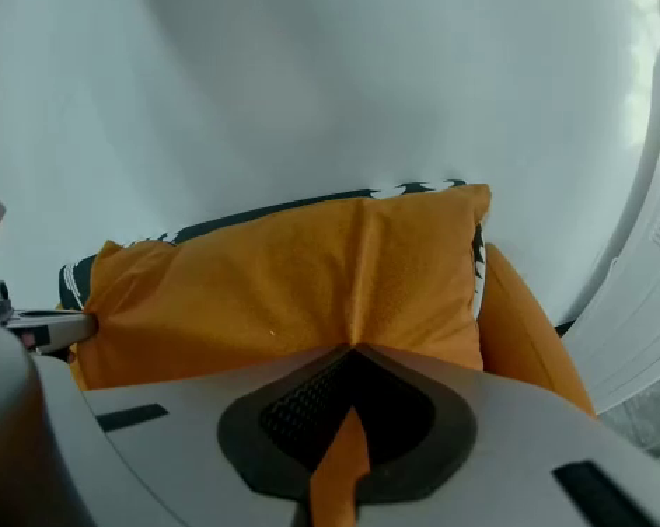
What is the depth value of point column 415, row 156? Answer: about 0.226 m
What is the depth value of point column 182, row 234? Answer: about 0.346 m
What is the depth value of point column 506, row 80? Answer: about 0.141 m
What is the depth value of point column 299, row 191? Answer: about 0.281 m
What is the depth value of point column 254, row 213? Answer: about 0.306 m
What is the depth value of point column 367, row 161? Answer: about 0.241 m
